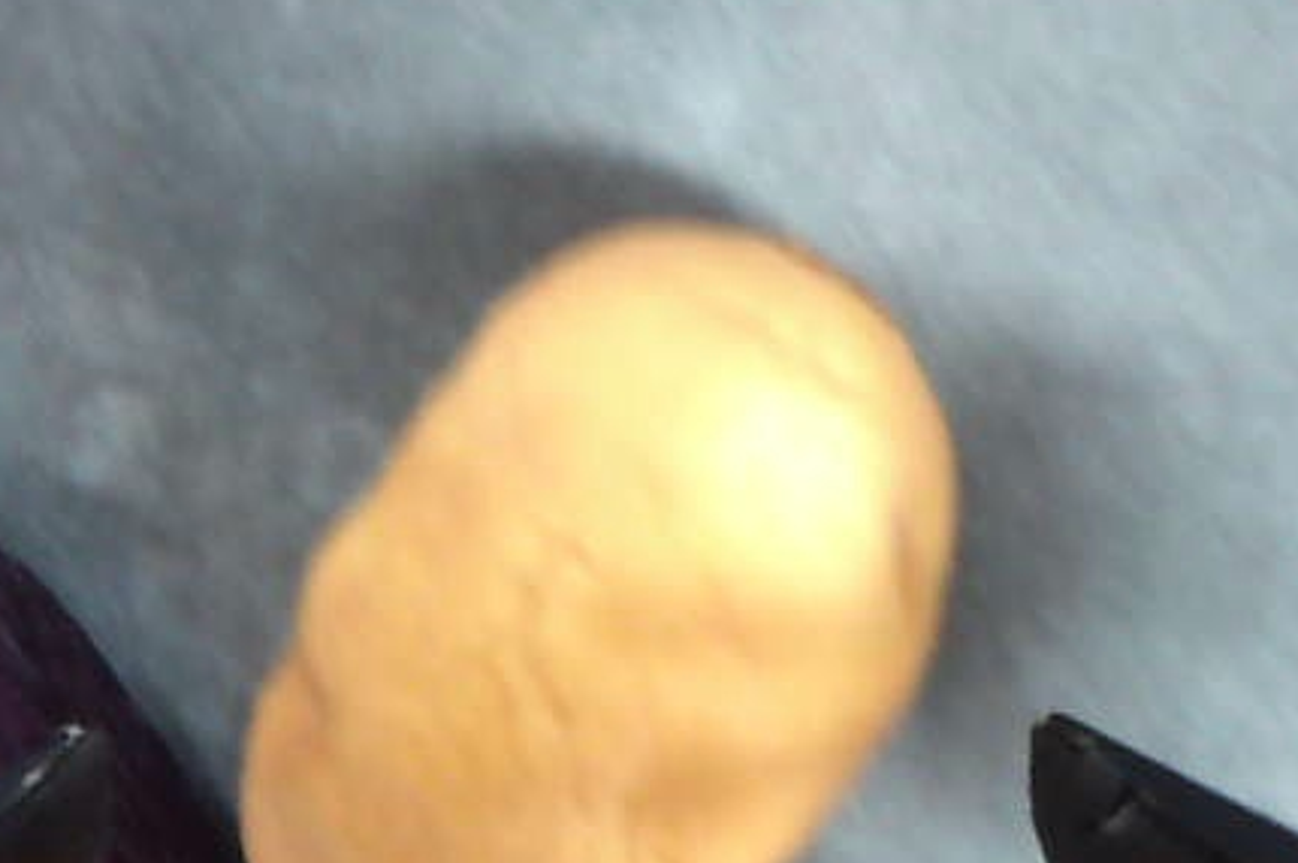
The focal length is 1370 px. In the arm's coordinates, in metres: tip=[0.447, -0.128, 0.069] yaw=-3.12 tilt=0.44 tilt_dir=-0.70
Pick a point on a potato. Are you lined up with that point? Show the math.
Potato: pixel (623, 611)
Where the gripper would land: (574, 768)
Gap right in the image ≈ 0.005 m
Gap up in the image ≈ 0.016 m
Image right, in the arm's axes = (cos(yaw), sin(yaw)) = (cos(-3.12), sin(-3.12)) = (-1.000, -0.022)
Image up, in the arm's axes = (-sin(yaw), cos(yaw)) = (0.022, -1.000)
Move = gap right × image right + gap up × image up = 0.005 × (-1.000, -0.022) + 0.016 × (0.022, -1.000) = (-0.005, -0.016) m
New position = tip + move = (0.447, -0.128) + (-0.005, -0.016) = (0.442, -0.144) m
Length of the move = √((-0.005)² + (-0.016)²) = 0.017 m
Lined up (within 0.02 m)? 0.017 < 0.02, so yes
